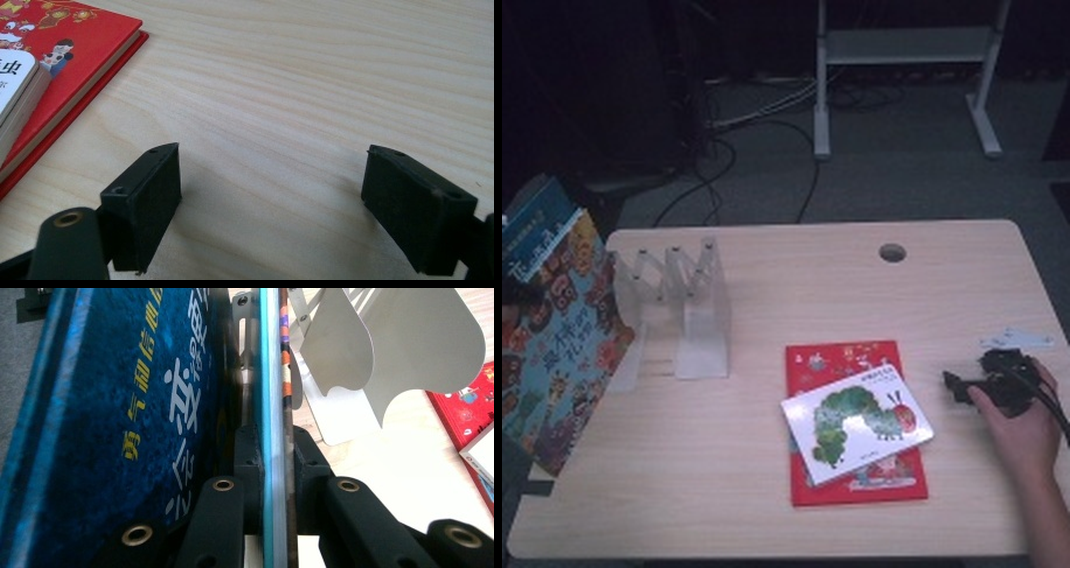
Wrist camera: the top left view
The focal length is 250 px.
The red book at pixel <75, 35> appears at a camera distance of 13.5 cm.
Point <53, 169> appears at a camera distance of 10.9 cm.
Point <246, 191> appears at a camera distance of 10.4 cm.
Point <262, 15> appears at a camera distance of 16.2 cm.
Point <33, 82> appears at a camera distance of 10.9 cm.
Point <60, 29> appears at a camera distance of 13.7 cm.
